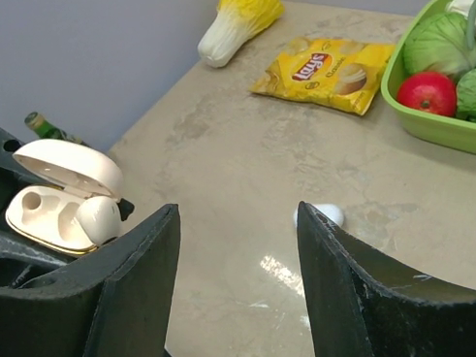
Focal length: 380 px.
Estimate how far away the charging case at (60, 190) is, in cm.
15.6
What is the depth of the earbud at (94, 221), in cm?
13.9
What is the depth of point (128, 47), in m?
0.785
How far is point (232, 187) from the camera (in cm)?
61.5
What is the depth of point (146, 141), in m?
0.767
